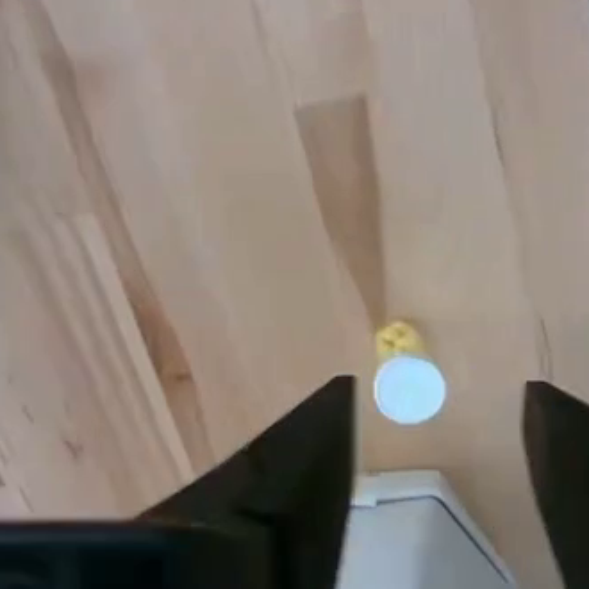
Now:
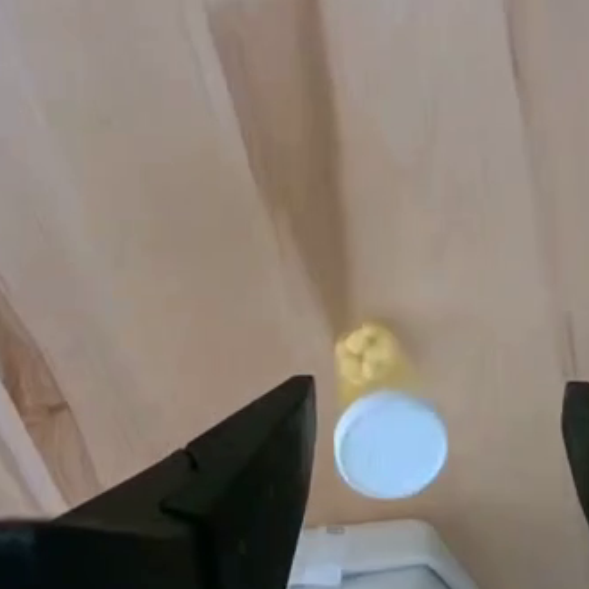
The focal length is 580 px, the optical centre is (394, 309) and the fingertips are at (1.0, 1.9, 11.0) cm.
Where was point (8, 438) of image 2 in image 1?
[150, 396]
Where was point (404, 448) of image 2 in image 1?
[418, 388]
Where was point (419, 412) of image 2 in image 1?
[432, 376]
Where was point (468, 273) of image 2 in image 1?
[468, 286]
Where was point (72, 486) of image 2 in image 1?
[189, 433]
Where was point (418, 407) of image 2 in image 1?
[431, 373]
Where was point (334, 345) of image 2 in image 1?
[374, 334]
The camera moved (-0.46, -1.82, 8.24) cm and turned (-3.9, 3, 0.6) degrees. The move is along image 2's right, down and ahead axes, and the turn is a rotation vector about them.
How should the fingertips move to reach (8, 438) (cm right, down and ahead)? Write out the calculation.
Same point in image 1: (150, 396)
Lens distortion: small
Corrected for the turn = (150, 396) rotated by (3.9, -3, -0.6) degrees = (116, 360)
Disparity in x = 116 − 8 = 108 px
Pixels from centre = 116 − 394 = -278 px
Depth = (focal length × move right − pixels from centre × move ahead) / disparity = (580 × (-0.46) − (-278) × 8.24) / 108 = (-266.8 − (-2290.72)) / 108 = 2023.92 / 108 = 18.7 cm
Right of the camera ≈ -12.6 cm
Down from the camera ≈ 4.2 cm
From the fingertips = (right, down, depth) − fingertips = (-12.6, 4.2, 18.7) − (1.0, 1.9, 11.0) = (-13.6, 2.3, 7.7) cm
Between the fingers? no
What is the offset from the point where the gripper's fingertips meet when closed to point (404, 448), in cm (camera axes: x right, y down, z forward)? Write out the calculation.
Same point in image 1: (418, 388)
Lens distortion: small
Corrected for the turn = (418, 388) rotated by (3.9, -3, -0.6) degrees = (388, 348)
Disparity in y = 348 − 448 = -100 px
Pixels from centre = 348 − 309 = 39 px
Depth = (focal length × move down − pixels from centre × move ahead) / disparity = (580 × (-1.82) − 39 × 8.24) / (-100) = (-1055.6 − 321.36) / (-100) = -1376.96 / (-100) = 13.8 cm
Right of the camera = (x − centre x) × depth / focal length = (404 − 394) × 13.8 / 580 = 0.2 cm
Down from the camera = (y − centre y) × depth / focal length = (448 − 309) × 13.8 / 580 = 3.3 cm
From the fingertips = (right, down, depth) − fingertips = (0.2, 3.3, 13.8) − (1.0, 1.9, 11.0) = (-0.8, 1.4, 2.8) cm
Between the fingers? no
